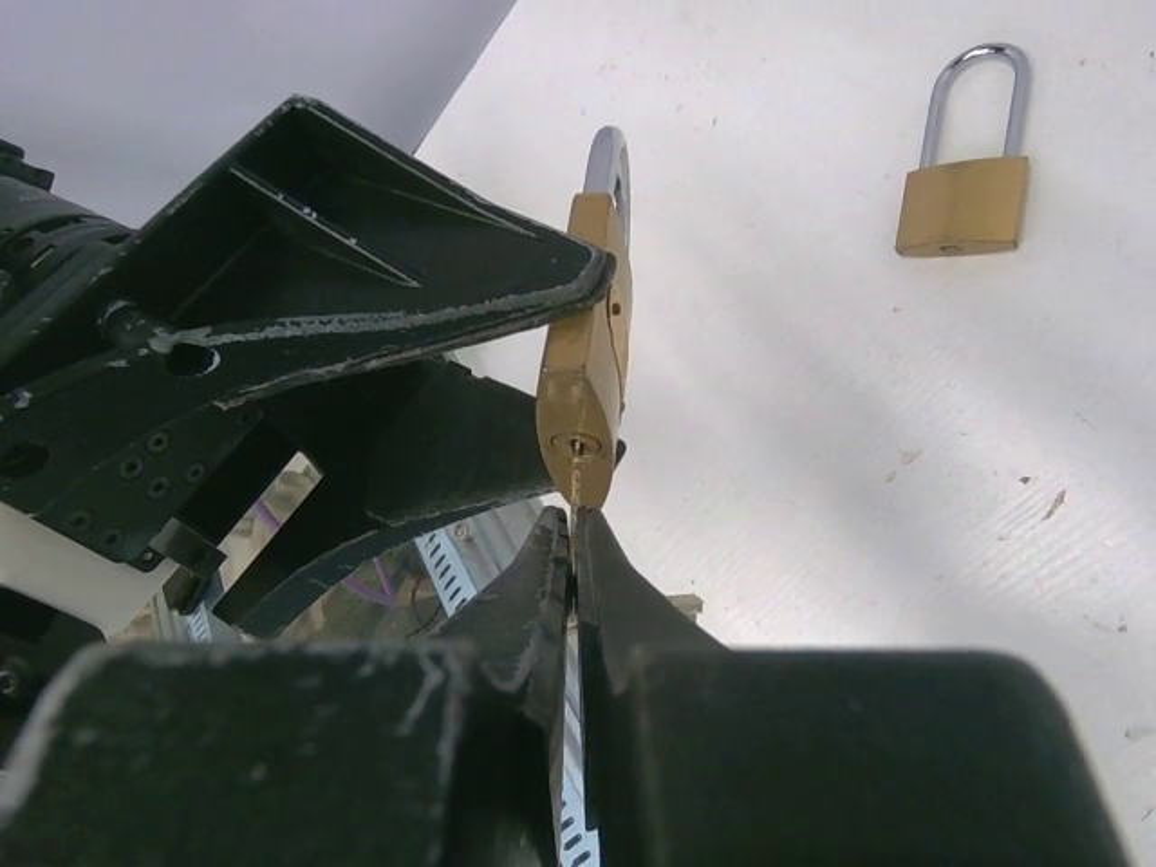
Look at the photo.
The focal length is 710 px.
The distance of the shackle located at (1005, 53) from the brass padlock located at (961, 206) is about 9.2 centimeters.
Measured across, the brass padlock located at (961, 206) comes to 5.6 centimeters.
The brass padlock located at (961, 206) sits 35.5 centimeters from the camera.
